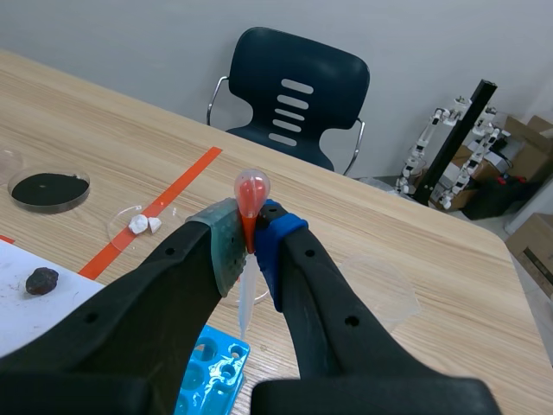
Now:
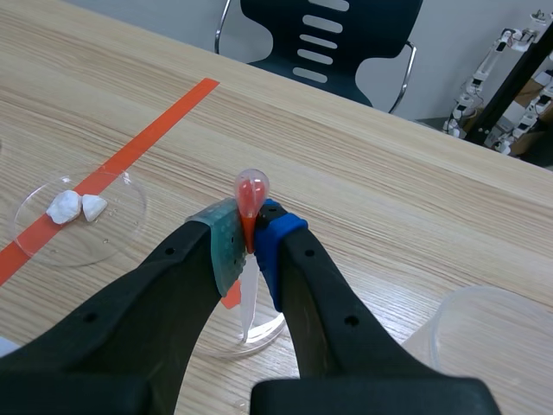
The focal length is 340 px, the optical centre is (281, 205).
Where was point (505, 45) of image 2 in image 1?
[438, 120]
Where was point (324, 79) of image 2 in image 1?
[294, 143]
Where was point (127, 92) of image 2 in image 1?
[163, 155]
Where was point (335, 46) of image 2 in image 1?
[303, 118]
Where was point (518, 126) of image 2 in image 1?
[455, 184]
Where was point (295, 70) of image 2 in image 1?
[270, 135]
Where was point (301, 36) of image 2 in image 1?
[275, 110]
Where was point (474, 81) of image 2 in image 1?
[418, 147]
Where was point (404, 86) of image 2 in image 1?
[356, 151]
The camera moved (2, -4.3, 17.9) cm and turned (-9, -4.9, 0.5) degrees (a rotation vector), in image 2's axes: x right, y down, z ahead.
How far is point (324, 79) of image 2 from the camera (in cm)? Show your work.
In image 1: (294, 143)
Lens distortion: small
Corrected for the turn = (294, 143) rotated by (9, 4.9, -0.5) degrees = (324, 85)
Shift in y = 85 − 79 = 6 px, too small to triangulate
Depth by eye ≈ 101.7 cm
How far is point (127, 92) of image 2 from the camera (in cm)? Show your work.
In image 1: (163, 155)
Lens distortion: small
Corrected for the turn = (163, 155) rotated by (9, 4.9, -0.5) degrees = (191, 102)
Shift in x = 191 − 127 = 64 px
Pixels from centre = 191 − 281 = -90 px
Depth = (focal length × move right − pixels from centre × move ahead) ÷ shift = (340 × 2 − (-90) × 17.9) ÷ 64 = (680 − (-1611)) ÷ 64 = 2291 ÷ 64 = 35.8 cm
